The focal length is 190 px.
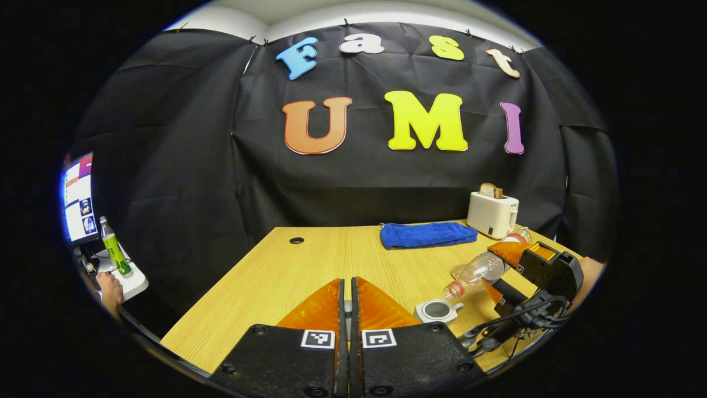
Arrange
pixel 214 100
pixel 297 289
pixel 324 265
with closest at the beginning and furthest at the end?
pixel 297 289
pixel 324 265
pixel 214 100

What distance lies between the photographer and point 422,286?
0.36m

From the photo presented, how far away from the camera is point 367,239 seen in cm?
63.1

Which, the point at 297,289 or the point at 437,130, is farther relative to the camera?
the point at 437,130

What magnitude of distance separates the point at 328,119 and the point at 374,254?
2.027 feet

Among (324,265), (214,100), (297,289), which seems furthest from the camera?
(214,100)

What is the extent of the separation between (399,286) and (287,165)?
646 millimetres

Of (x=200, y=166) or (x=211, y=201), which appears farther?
(x=211, y=201)

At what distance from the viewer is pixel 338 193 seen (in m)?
0.74

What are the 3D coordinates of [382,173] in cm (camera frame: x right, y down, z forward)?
(11.3, -11.4, 71.8)

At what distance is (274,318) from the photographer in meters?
0.25

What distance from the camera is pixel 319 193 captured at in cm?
74.7

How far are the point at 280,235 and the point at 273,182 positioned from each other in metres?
0.27

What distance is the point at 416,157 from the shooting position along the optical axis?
2.287 feet

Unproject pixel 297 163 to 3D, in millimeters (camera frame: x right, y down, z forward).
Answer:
(-230, -164, 729)

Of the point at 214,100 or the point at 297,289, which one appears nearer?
the point at 297,289

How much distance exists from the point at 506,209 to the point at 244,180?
1065mm

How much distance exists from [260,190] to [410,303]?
76.7 cm

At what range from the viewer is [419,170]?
2.303 ft

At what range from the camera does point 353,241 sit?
622mm

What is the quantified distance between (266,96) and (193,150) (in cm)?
44.3

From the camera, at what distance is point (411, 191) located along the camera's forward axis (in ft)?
2.36

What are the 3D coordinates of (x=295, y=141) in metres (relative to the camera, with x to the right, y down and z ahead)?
(-0.241, -0.276, 0.721)
